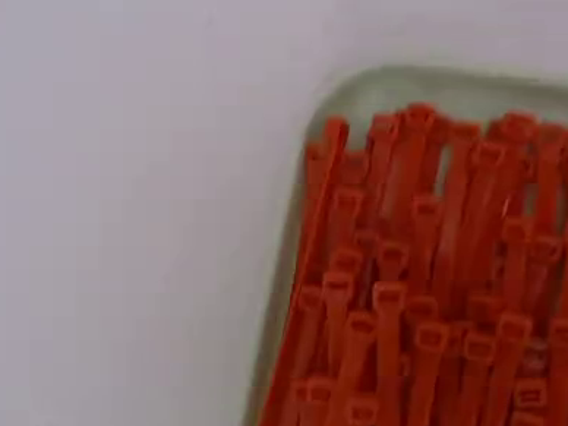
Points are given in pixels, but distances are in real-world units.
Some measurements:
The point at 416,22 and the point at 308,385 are 12 centimeters apart.
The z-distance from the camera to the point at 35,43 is 24 centimeters.
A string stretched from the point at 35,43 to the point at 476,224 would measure 18 centimeters.
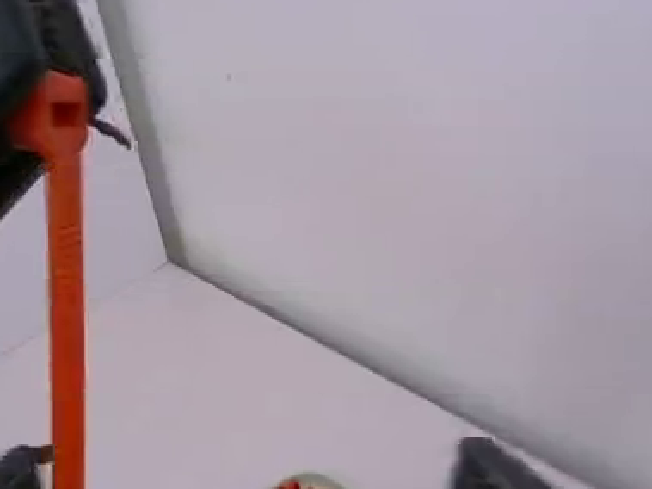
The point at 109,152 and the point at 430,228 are 44 centimeters apart.
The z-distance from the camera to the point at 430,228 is 58 centimeters.
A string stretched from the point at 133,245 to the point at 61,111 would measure 84 centimeters.
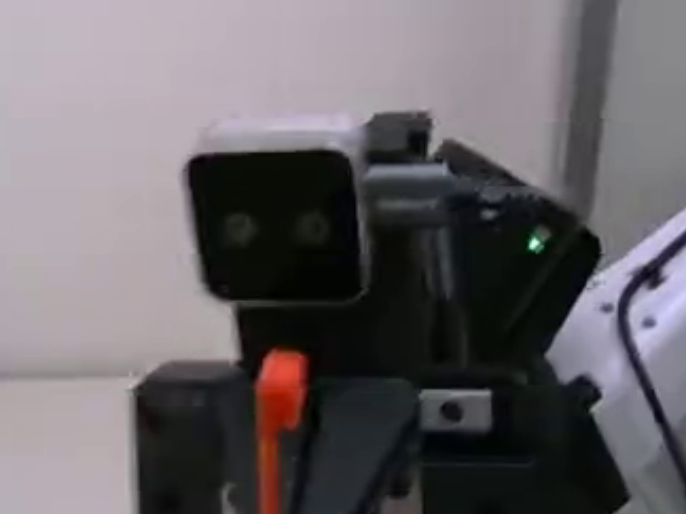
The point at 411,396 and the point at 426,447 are 3 centimeters apart.
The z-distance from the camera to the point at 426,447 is 22 centimeters.
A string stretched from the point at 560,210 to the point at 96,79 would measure 71 centimeters.
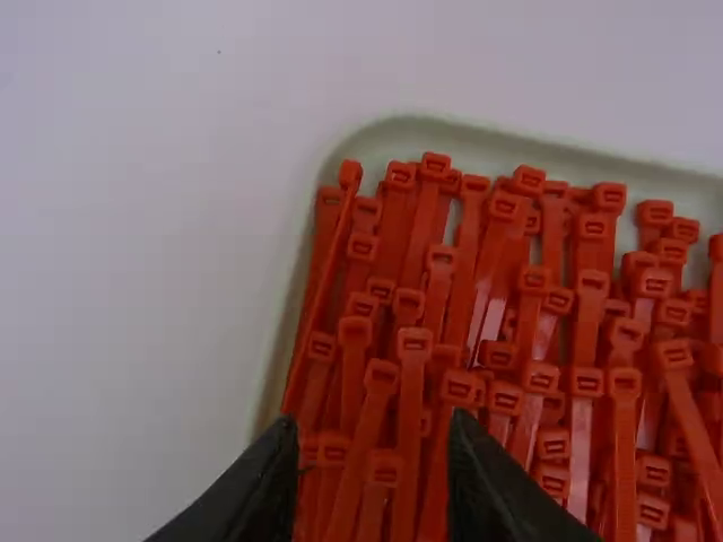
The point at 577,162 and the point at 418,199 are 6 centimeters apart.
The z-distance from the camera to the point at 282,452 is 8 centimeters.
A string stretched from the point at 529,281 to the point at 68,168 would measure 16 centimeters.
